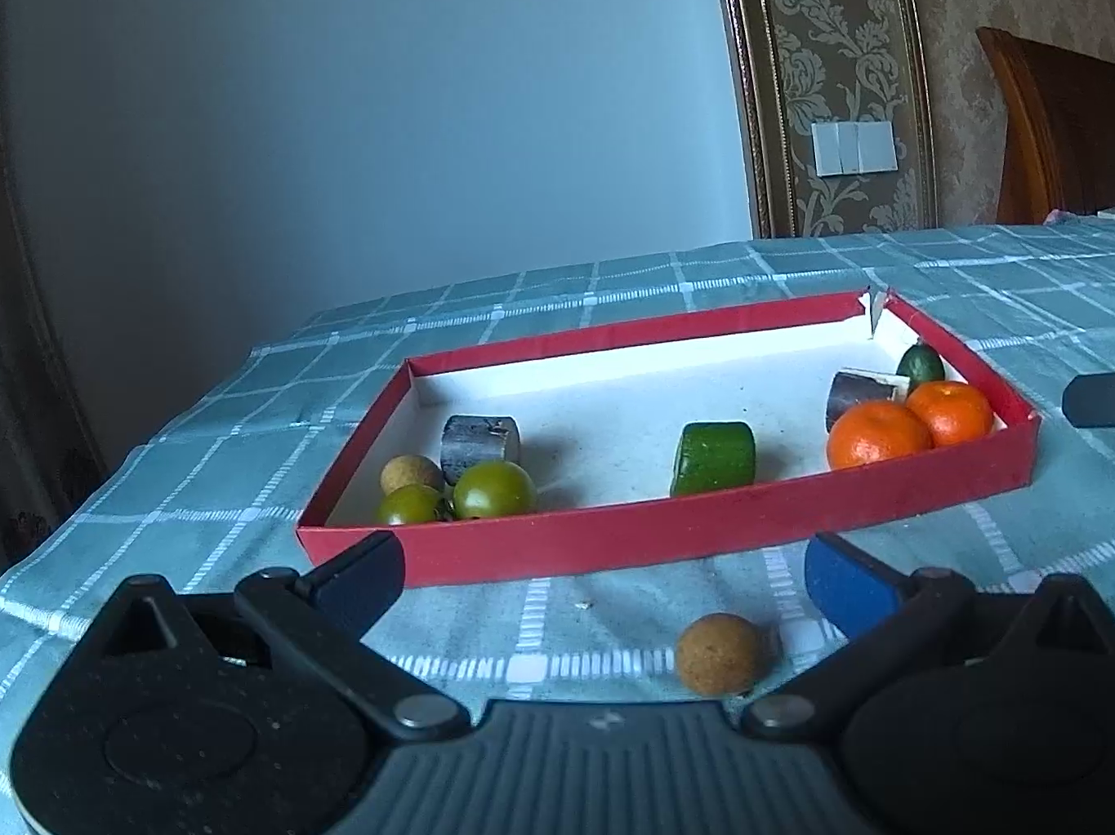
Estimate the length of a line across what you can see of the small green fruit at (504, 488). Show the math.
Actual size ≈ 3.3 cm
Edges: (454, 490), (535, 487)
Size in pixels = sqrt((535 - 454)^2 + (490 - 487)^2) = 81 px
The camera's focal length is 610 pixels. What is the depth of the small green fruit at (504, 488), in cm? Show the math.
Depth = focal length * actual size / size in pixels = 610 * 3.3 / 81 = 24.9 cm
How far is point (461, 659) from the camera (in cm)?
19.4
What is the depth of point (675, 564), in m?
0.226
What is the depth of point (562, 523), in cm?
21.5
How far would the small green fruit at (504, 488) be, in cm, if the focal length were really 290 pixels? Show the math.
Depth = focal length * actual size / size in pixels = 290 * 3.3 / 81 = 11.8 cm
